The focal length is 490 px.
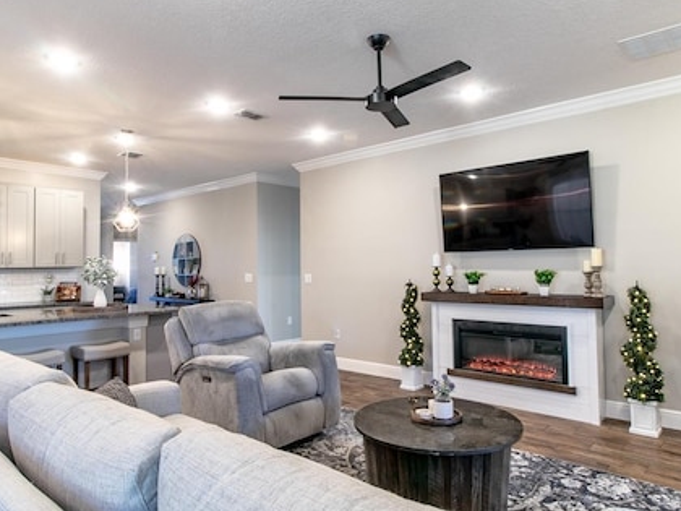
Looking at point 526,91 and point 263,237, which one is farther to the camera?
point 263,237

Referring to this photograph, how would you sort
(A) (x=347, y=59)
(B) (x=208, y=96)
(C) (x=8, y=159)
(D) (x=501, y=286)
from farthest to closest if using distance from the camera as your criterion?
(C) (x=8, y=159) → (D) (x=501, y=286) → (B) (x=208, y=96) → (A) (x=347, y=59)

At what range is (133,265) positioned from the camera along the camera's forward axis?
11.4 meters

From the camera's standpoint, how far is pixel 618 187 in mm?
4068

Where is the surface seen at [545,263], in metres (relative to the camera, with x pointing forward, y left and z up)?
(4.48, -1.87, -0.07)

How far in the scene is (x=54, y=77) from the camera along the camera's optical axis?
135 inches

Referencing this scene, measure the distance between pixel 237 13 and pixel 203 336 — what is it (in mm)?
2243

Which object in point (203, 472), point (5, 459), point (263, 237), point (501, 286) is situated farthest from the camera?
point (263, 237)

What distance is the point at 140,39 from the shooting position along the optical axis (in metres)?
2.93

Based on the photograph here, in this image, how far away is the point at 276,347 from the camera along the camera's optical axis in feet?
12.9

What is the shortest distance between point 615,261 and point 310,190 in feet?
12.2

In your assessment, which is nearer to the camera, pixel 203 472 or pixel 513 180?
pixel 203 472

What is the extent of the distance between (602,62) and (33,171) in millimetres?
6320

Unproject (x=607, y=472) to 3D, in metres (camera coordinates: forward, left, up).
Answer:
(3.04, -1.64, -1.33)

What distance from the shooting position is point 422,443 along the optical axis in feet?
7.46

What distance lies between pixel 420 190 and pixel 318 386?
2595mm

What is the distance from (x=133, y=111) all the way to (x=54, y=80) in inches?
30.9

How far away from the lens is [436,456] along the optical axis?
225cm

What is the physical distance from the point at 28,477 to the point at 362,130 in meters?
4.29

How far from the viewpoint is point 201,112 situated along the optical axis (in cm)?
432

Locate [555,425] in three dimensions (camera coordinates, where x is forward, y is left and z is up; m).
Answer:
(3.94, -1.71, -1.35)

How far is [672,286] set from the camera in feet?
12.6

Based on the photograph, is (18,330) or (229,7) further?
(18,330)
